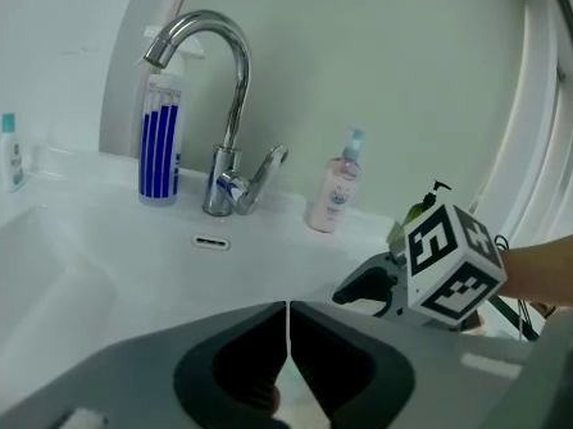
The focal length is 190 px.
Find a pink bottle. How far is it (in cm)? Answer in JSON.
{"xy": [340, 183], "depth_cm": 32.0}
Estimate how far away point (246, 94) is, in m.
0.24
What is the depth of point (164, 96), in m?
0.20
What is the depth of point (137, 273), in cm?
22.3
